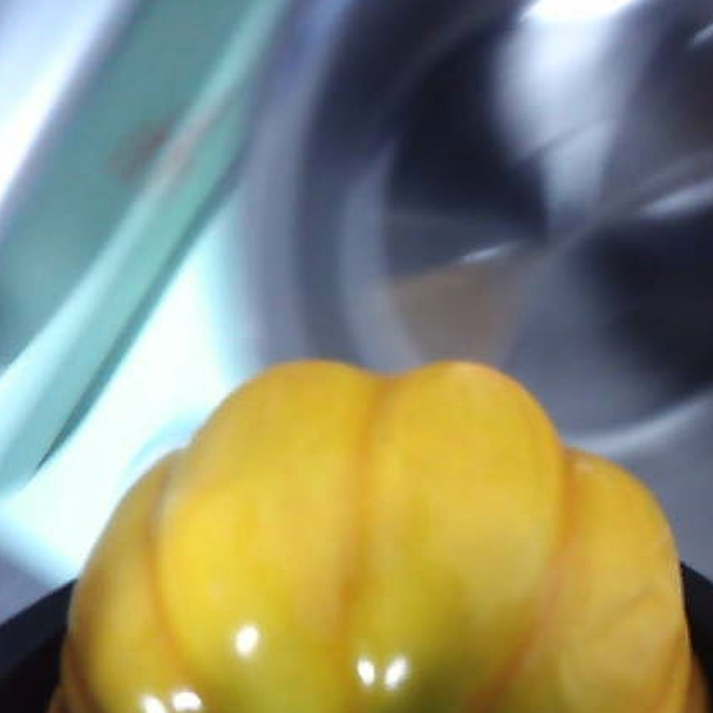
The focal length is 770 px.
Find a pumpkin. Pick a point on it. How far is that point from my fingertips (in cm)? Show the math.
Where the fingertips would meet: at (386, 574), depth ≈ 12.3 cm
Pumpkin: at (384, 580), depth ≈ 7.5 cm
Forward = object depth - fingertip depth = 7.5 - 12.3 = -4.8 cm
Right of the fingertips ≈ -0.1 cm
Down from the fingertips ≈ -1.1 cm
Distance = √(forward² + right² + down²) = √((-4.8)² + (-0.1)² + (-1.1)²) = 4.9 cm
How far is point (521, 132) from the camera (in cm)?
20.7
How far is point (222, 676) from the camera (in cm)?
7.3
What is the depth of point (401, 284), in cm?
21.7
